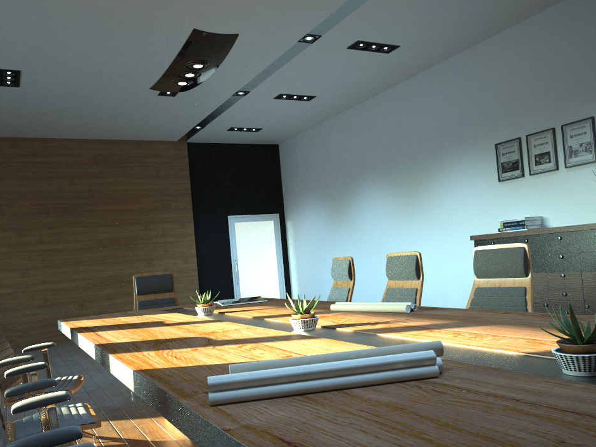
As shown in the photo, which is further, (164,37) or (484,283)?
(164,37)

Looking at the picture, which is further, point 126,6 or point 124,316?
point 126,6

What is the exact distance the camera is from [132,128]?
10137 mm

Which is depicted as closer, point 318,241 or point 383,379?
point 383,379

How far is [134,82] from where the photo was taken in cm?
774

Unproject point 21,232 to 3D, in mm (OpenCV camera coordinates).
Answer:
(-4891, 166, 9965)

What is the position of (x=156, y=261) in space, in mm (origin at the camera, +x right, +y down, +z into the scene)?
(-2775, 743, 11015)

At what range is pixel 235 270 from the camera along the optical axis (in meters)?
11.9

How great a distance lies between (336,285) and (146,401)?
10.7 feet

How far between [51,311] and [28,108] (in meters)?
3.67

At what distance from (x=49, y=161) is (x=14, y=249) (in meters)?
1.70

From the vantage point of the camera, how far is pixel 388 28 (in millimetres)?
6632

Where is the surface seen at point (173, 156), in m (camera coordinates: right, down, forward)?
(-2.51, -1.34, 11.38)

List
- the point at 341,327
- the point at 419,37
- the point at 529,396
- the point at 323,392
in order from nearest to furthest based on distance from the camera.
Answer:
1. the point at 529,396
2. the point at 323,392
3. the point at 341,327
4. the point at 419,37

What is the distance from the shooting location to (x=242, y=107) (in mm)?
9396

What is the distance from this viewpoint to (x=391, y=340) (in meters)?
2.16

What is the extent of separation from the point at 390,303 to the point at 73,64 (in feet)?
18.0

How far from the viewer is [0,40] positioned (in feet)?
19.9

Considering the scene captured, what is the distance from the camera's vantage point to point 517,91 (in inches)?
269

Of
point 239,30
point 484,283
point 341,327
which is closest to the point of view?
point 341,327

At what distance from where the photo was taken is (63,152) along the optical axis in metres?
10.4

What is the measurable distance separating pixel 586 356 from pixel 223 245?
1069 centimetres

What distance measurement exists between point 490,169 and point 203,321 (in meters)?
5.03
